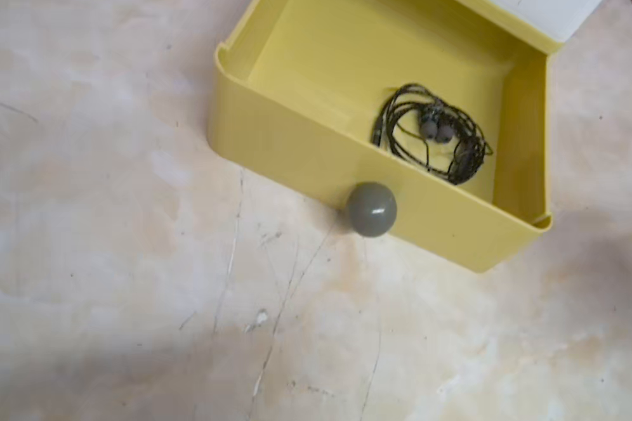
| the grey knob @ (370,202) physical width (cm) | 2.7 |
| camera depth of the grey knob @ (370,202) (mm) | 228 |
